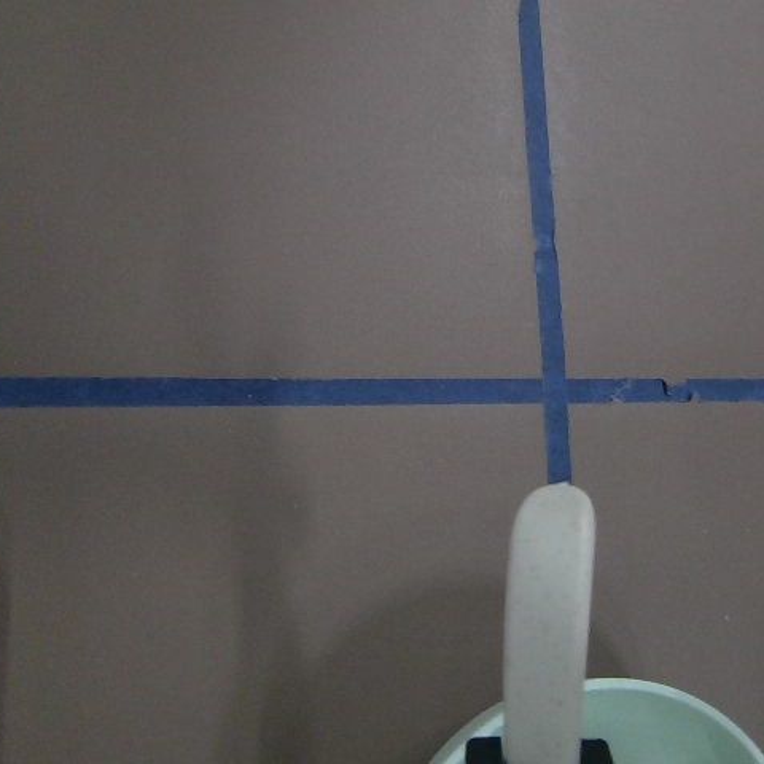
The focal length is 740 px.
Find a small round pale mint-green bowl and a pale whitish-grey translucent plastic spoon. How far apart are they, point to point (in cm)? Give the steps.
Small round pale mint-green bowl: pixel (650, 723), depth ≈ 23.6 cm
Pale whitish-grey translucent plastic spoon: pixel (554, 526), depth ≈ 11.6 cm
Gap in the image plane ≈ 9.5 cm
Depth gap = 23.6 - 11.6 = 12.0 cm
Straight-line distance = √(gap in the image plane² + depth gap²) = √(9.5² + 12.0²) = 15.3 cm
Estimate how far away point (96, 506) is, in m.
0.239
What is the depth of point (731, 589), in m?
0.295
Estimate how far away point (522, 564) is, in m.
0.117
